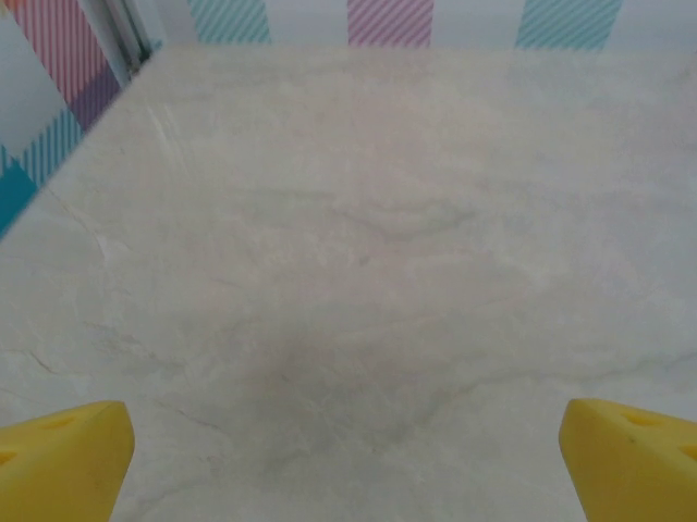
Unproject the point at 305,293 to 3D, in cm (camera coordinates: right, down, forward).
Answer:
(-2.2, 1.8, 25.6)

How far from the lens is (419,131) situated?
0.349m

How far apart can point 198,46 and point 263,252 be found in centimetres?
31.5

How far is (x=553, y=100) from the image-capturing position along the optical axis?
366mm

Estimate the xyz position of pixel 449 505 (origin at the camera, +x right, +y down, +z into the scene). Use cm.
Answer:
(4.6, 10.5, 18.4)

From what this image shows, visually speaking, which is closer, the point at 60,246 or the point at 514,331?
the point at 514,331

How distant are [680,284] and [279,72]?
0.370 metres

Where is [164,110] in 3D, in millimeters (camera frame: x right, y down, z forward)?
(-161, -139, 387)

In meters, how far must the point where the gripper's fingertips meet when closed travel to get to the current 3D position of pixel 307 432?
0.124

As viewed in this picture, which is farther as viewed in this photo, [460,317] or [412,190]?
[412,190]

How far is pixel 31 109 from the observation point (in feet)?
1.272

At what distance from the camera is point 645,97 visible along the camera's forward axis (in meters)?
0.362

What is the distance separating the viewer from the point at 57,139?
0.418 meters

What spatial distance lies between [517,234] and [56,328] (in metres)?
0.289

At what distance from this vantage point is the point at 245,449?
0.202m

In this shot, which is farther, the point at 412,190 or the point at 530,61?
the point at 530,61

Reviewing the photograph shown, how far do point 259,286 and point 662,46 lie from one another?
0.465 m

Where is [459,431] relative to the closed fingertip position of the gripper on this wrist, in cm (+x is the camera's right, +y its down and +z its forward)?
(5.5, 4.5, 11.0)

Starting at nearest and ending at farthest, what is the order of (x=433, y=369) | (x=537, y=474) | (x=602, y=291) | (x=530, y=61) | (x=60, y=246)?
(x=537, y=474)
(x=433, y=369)
(x=602, y=291)
(x=60, y=246)
(x=530, y=61)

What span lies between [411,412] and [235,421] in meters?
0.087

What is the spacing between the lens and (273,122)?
36.6 centimetres

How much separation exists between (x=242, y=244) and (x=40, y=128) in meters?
0.272

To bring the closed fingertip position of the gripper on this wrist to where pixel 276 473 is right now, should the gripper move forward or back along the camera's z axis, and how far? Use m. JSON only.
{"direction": "forward", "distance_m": 0.102}

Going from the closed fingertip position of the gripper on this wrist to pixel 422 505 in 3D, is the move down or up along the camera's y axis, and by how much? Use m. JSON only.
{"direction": "down", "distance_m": 0.070}

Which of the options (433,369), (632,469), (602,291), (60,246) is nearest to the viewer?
(632,469)

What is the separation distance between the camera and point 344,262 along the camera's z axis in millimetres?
268

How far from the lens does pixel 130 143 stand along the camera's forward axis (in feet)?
1.178
